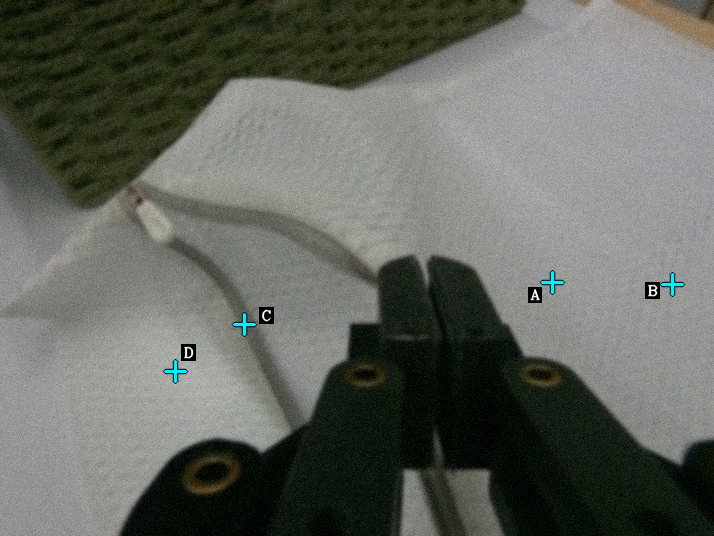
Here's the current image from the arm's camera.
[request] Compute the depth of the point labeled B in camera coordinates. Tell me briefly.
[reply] Its depth is about 230 millimetres.
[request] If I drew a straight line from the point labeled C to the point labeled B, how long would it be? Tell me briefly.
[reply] 209 millimetres or so.
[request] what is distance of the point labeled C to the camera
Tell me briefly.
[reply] Approximately 233 millimetres.
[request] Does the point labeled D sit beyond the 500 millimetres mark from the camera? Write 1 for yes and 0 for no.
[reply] 0
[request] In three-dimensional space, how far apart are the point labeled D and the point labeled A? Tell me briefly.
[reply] My estimate is 185 millimetres.
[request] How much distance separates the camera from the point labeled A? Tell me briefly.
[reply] Depth: 237 millimetres.
